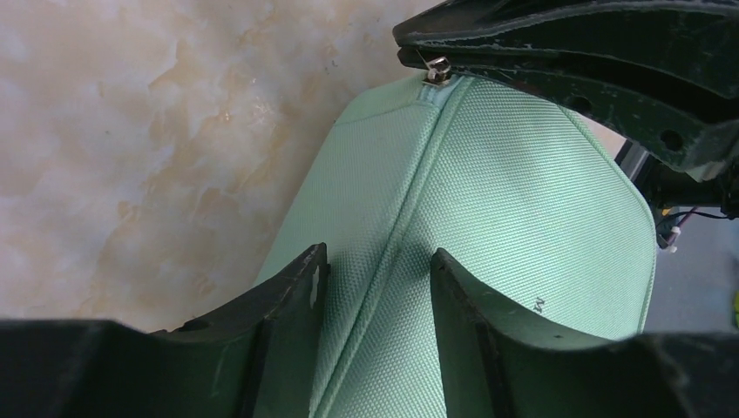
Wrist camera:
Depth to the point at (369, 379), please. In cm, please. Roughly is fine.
That's 13 cm.

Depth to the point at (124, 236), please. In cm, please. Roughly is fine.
That's 17 cm.

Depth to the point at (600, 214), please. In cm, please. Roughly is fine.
That's 21 cm.

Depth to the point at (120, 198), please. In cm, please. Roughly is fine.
That's 17 cm.

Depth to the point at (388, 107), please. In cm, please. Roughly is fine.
That's 17 cm.

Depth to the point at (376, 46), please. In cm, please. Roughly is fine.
That's 24 cm.

